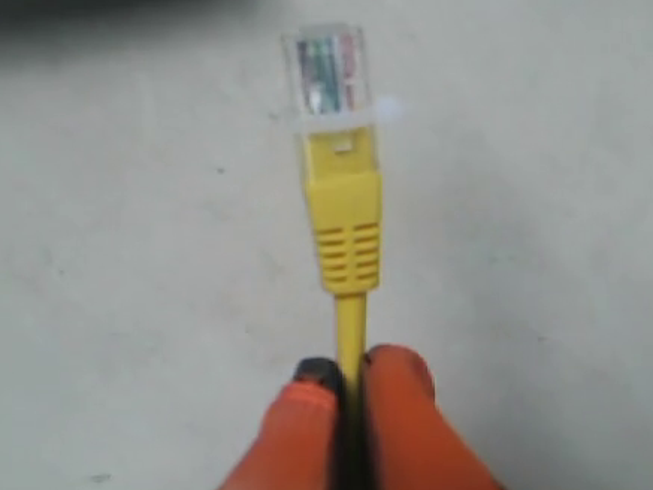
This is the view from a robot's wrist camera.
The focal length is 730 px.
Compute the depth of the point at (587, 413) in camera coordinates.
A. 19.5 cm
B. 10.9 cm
A.

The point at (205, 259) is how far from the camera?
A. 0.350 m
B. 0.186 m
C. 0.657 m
B.

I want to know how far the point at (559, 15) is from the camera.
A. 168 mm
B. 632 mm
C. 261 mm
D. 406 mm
A.

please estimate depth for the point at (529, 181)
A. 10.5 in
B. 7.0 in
B.

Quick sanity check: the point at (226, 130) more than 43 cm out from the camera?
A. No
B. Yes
A.

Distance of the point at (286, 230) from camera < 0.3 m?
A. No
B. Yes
B.

